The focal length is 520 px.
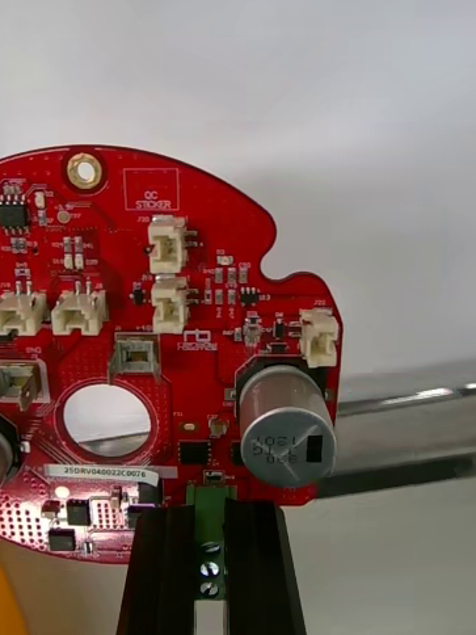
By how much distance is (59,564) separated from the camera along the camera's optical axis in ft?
0.814

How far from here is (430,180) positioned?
176 millimetres

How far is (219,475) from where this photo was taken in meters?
0.114

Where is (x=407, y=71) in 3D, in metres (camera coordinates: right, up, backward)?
(0.055, 0.079, -0.162)

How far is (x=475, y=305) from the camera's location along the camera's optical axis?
0.643ft

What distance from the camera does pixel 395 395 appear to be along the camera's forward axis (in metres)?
0.211

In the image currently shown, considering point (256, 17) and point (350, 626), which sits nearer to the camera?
point (256, 17)

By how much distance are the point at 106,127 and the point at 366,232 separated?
97 mm

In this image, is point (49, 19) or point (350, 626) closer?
point (49, 19)

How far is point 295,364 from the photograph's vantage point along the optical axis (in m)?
0.104

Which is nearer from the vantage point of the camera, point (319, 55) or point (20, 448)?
point (20, 448)

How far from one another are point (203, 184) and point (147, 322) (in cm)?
2.9

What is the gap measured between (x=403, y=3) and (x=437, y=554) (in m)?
0.232

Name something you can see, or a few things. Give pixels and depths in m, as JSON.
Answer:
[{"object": "board", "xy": [122, 341], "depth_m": 0.102}]

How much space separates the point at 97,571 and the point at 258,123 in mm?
215

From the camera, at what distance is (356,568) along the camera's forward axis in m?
0.253

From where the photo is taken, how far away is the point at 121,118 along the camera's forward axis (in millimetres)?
164

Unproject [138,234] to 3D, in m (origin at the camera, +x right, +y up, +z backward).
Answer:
(-0.019, 0.016, -0.095)
